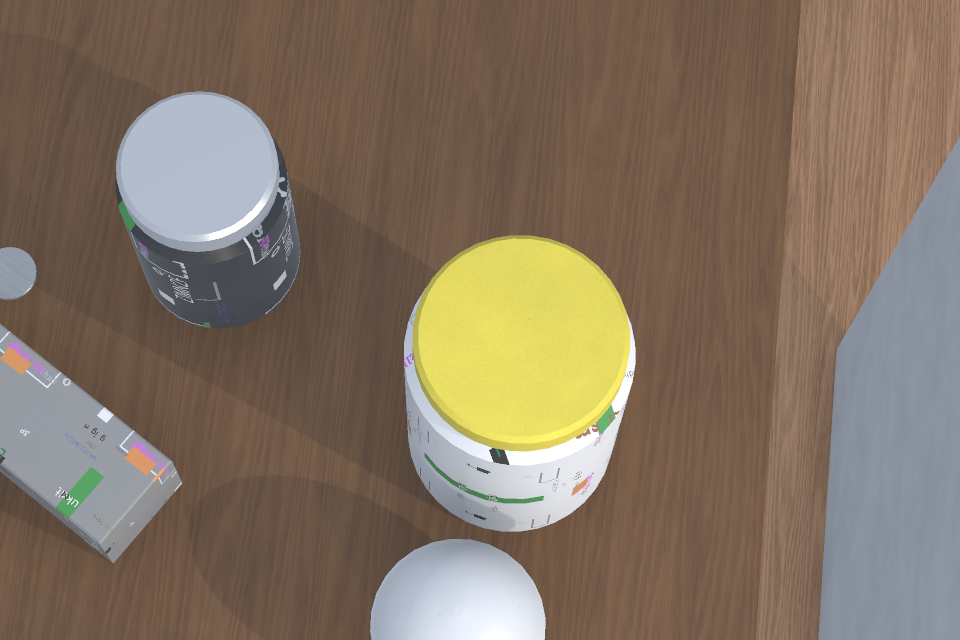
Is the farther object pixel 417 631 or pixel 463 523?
pixel 463 523

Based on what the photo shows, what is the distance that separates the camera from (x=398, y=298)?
3.079 ft

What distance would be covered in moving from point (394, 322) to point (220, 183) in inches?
4.93

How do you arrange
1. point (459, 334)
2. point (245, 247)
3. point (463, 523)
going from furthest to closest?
point (463, 523) > point (245, 247) > point (459, 334)

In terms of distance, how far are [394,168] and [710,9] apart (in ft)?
0.506

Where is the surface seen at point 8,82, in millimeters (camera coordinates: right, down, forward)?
(-200, -101, 964)

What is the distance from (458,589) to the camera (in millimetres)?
836

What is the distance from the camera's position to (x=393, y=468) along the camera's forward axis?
3.008ft

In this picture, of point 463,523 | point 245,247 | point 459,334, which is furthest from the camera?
point 463,523

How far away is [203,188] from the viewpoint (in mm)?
838

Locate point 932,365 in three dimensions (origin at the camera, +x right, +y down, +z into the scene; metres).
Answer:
(0.294, 0.030, 1.475)

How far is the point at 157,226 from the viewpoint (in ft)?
2.733

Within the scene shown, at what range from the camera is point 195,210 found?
0.835 m

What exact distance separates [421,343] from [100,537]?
0.540 feet

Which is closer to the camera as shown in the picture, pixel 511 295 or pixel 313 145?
pixel 511 295

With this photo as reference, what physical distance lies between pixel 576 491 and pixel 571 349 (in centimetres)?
9.7

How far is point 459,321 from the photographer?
793mm

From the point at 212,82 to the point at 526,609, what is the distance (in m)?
0.274

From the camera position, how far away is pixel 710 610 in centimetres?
90.2

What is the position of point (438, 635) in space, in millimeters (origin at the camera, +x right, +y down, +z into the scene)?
(-15, 115, 832)

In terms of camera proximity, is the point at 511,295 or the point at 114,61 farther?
the point at 114,61

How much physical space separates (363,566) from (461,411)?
0.144 meters

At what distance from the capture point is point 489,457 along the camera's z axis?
79.8 centimetres
